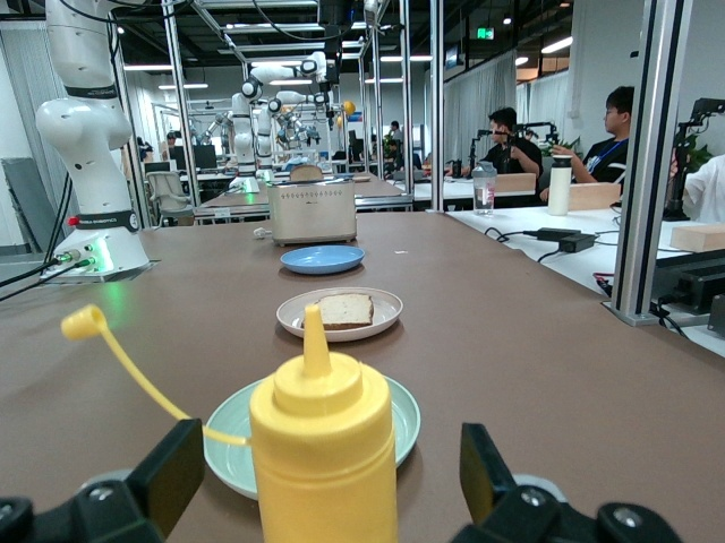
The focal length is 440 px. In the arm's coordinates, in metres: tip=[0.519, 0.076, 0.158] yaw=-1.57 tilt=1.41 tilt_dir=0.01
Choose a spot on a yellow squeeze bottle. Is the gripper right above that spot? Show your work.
Yellow squeeze bottle: pixel (321, 413)
Where the gripper would land: (338, 455)
Error right in the picture ≈ -0.006 m
Error up in the picture ≈ 0.007 m
Picture right, in the arm's axes = (cos(yaw), sin(yaw)) = (cos(-1.57), sin(-1.57)) = (0.001, -1.000)
Picture up, in the arm's axes = (-sin(yaw), cos(yaw)) = (1.000, 0.001)
Move = error right × picture right + error up × picture up = -0.006 × (0.001, -1.000) + 0.007 × (1.000, 0.001) = (0.007, 0.006) m
New position = tip + move = (0.519, 0.076) + (0.007, 0.006) = (0.526, 0.082) m
Length of the move = √(0.007² + 0.006²) = 0.009 m
Lined up (within 0.02 m)? 0.009 < 0.02, so yes
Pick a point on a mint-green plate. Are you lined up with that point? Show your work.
Mint-green plate: pixel (230, 460)
Where the gripper would land: (338, 455)
Error right in the picture ≈ -0.111 m
Error up in the picture ≈ 0.172 m
Picture right, in the arm's axes = (cos(yaw), sin(yaw)) = (cos(-1.57), sin(-1.57)) = (0.001, -1.000)
Picture up, in the arm's axes = (-sin(yaw), cos(yaw)) = (1.000, 0.001)
Move = error right × picture right + error up × picture up = -0.111 × (0.001, -1.000) + 0.172 × (1.000, 0.001) = (0.172, 0.111) m
New position = tip + move = (0.519, 0.076) + (0.172, 0.111) = (0.691, 0.187) m
Length of the move = √(0.172² + 0.111²) = 0.205 m
Lined up (within 0.02 m)? 0.205 ≥ 0.02, so no
